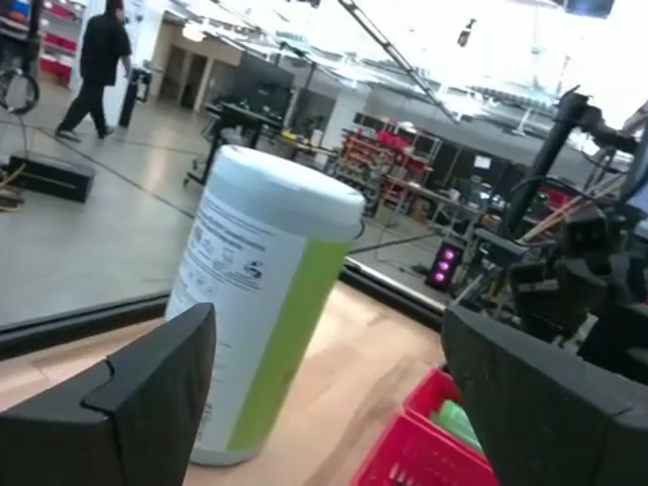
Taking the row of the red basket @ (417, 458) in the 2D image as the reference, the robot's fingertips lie above it.
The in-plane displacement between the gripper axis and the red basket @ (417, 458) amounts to 0.084 m to the right and 0.205 m down.
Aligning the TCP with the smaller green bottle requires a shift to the right.
